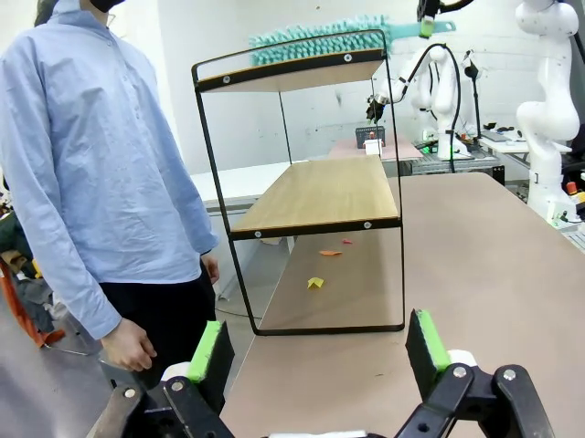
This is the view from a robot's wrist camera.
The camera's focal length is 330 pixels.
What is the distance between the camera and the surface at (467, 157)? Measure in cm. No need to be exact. 180 centimetres.
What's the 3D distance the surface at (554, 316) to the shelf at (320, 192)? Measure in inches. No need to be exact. 15 inches.
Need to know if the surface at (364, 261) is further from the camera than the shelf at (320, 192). Yes.
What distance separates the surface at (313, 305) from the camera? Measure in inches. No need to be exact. 20 inches.
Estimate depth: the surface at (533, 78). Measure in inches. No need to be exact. 112 inches.
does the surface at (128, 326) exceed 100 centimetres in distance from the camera No.
